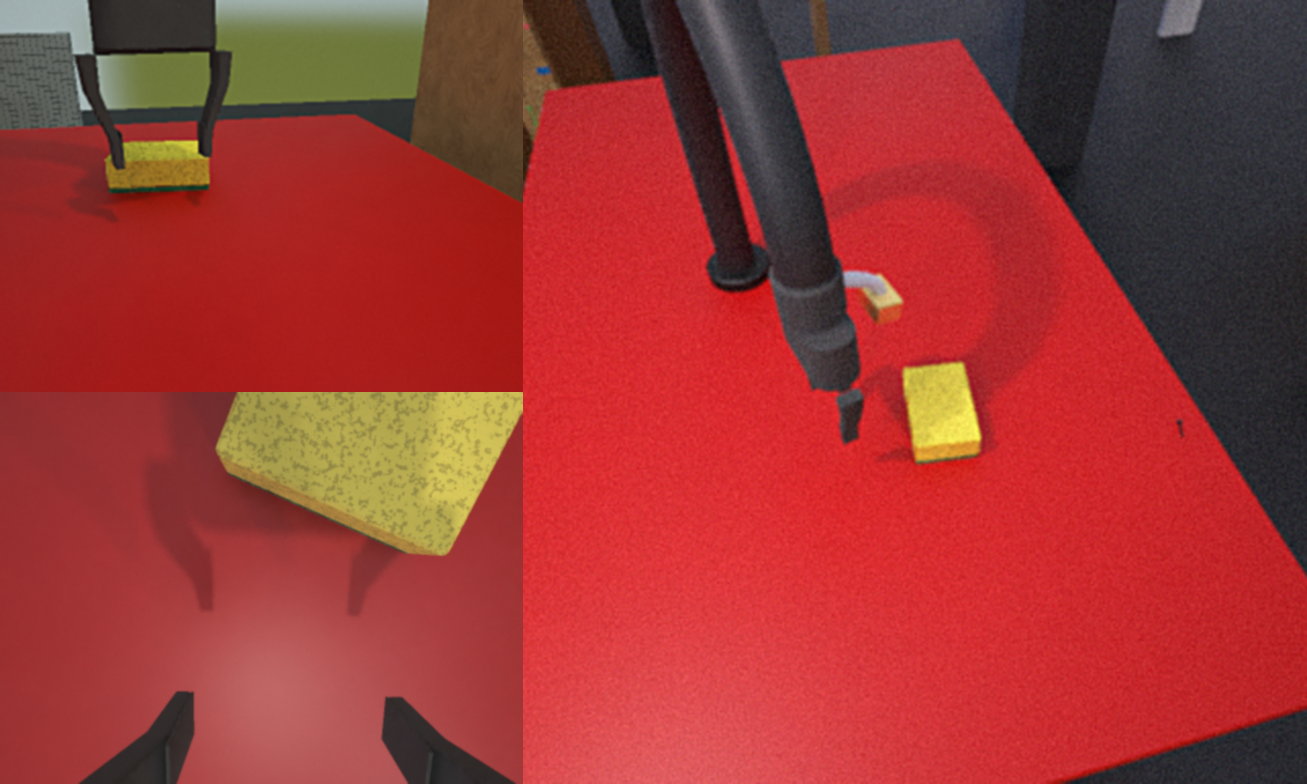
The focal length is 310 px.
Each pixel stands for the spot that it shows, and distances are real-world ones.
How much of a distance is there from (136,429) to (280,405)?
3.36 inches

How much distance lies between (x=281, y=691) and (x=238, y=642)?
4.0cm

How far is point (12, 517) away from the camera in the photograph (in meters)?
0.17

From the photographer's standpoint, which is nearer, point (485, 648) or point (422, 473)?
point (422, 473)

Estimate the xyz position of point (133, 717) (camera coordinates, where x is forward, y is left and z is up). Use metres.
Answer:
(0.188, 0.079, -0.080)

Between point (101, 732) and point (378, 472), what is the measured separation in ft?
0.70

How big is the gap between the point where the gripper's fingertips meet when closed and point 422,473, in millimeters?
113

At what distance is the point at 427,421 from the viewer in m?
0.12

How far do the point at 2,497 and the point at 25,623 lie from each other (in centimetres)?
7.2

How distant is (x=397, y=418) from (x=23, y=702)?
0.835ft

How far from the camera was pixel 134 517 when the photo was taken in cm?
17.1

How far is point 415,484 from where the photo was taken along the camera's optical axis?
0.13m

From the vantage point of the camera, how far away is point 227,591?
17.6 cm

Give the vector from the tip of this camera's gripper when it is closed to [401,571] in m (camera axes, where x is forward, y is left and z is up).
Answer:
(0.054, -0.069, 0.059)

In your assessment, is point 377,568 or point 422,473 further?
point 377,568

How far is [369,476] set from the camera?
12.9 cm

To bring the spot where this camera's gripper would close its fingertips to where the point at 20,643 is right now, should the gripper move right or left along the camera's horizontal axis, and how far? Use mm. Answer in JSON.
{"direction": "left", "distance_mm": 154}

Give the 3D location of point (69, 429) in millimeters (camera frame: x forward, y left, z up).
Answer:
(165, 103, 86)

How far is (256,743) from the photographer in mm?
190

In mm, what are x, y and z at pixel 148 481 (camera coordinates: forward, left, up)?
(168, 62, 59)

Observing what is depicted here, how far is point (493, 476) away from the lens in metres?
0.17

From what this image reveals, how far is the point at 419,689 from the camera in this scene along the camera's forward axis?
0.18 m

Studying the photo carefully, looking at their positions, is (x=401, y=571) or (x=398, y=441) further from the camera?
(x=401, y=571)

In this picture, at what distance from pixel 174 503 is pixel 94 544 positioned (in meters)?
0.05
